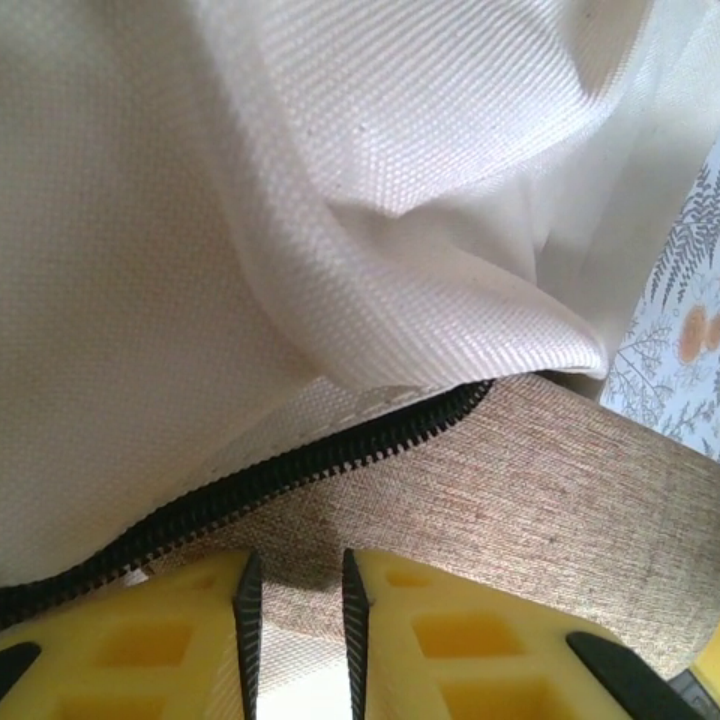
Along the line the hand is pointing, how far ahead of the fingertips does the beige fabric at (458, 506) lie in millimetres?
Something like 19 millimeters.

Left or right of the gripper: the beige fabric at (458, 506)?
Should be right.

